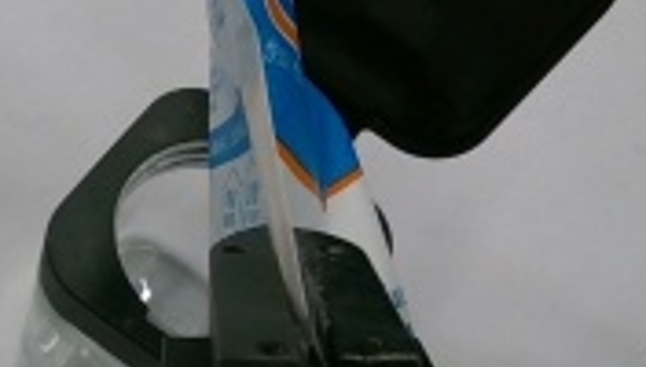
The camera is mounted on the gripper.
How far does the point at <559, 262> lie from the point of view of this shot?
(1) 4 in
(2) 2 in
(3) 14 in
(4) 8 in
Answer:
3
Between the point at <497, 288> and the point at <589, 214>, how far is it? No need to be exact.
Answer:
3 in
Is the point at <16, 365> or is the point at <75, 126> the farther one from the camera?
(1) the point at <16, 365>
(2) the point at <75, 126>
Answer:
2
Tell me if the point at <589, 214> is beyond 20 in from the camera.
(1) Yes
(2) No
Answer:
2
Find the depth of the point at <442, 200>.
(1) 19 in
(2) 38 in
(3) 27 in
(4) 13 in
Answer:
4
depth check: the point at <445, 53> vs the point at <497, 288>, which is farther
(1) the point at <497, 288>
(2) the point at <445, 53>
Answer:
1
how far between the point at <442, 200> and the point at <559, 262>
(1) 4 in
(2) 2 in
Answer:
2
